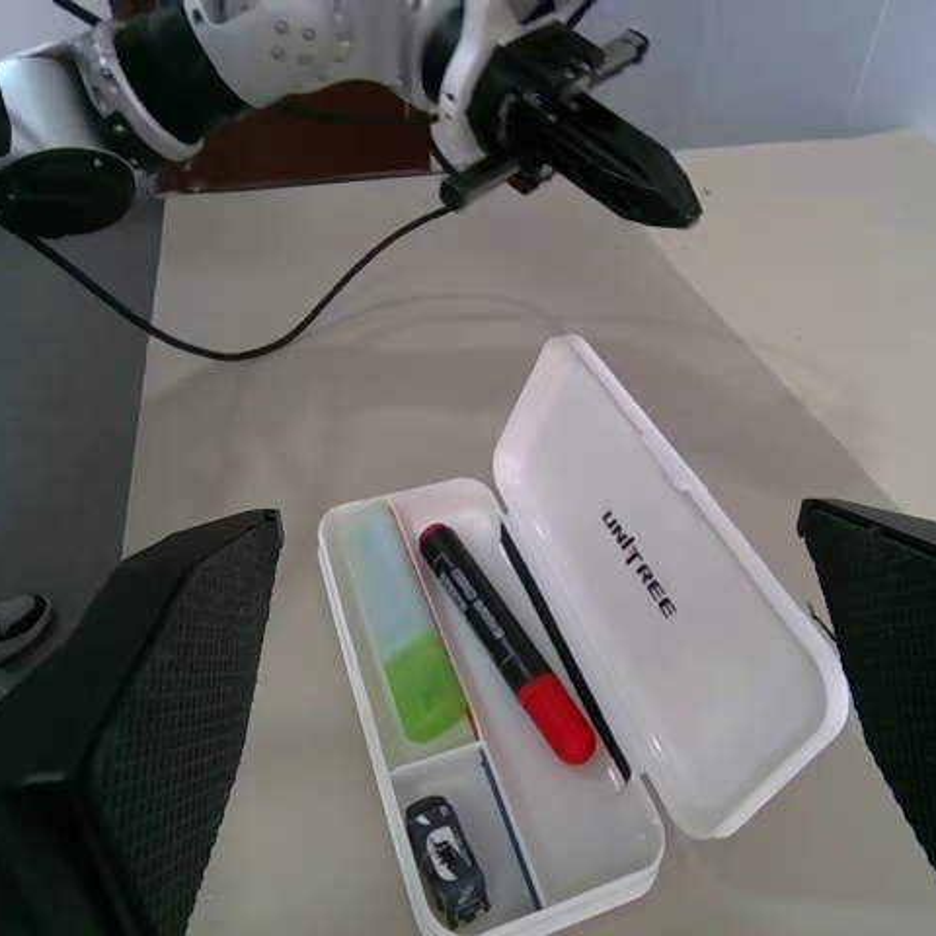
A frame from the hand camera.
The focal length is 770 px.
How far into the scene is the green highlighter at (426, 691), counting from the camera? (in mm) about 300 millimeters
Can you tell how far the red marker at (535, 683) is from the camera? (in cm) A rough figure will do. about 30 centimeters
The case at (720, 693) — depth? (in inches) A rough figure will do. about 10 inches
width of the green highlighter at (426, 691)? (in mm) about 27 millimeters
